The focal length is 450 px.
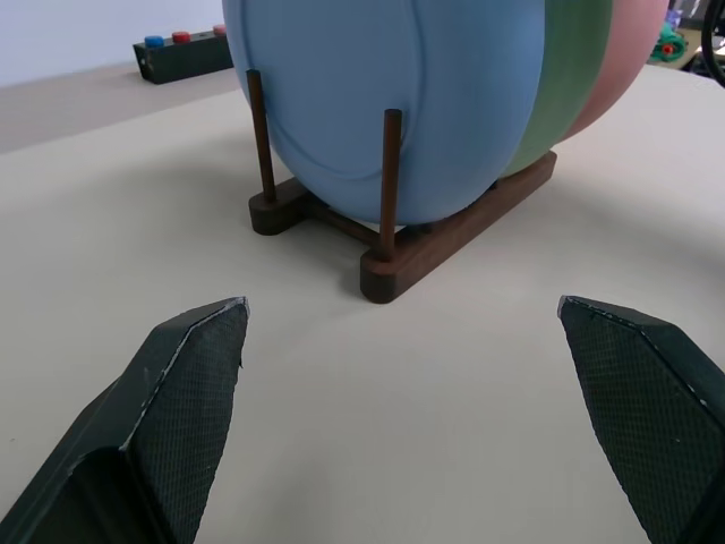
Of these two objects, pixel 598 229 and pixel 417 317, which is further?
pixel 598 229

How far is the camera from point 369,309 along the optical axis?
0.771 feet

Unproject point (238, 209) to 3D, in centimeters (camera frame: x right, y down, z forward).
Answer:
(-8.5, -4.4, 30.7)

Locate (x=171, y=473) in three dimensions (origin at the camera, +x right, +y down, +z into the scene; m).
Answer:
(-0.027, 0.029, 0.063)

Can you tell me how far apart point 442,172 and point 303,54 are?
8.9 centimetres

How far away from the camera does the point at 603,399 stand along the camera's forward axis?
0.085m

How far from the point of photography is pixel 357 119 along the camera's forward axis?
0.210 metres

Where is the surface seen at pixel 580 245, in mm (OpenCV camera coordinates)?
(138, -18, 283)

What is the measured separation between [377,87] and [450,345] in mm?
122

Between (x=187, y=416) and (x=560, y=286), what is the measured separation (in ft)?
0.753

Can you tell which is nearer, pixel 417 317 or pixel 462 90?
pixel 462 90

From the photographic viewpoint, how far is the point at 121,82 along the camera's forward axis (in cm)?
52.8

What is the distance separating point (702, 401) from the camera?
0.198 feet

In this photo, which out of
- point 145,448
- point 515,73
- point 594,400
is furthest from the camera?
point 515,73

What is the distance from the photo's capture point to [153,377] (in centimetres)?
6.3

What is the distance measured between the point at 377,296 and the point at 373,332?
0.073ft

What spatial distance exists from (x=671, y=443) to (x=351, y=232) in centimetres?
22.0

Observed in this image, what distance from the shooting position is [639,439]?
0.241 ft

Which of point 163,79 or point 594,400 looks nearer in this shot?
point 594,400

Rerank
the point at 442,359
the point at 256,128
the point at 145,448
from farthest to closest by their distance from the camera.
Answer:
1. the point at 256,128
2. the point at 442,359
3. the point at 145,448

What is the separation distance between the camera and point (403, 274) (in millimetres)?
237

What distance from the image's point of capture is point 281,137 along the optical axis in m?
0.257
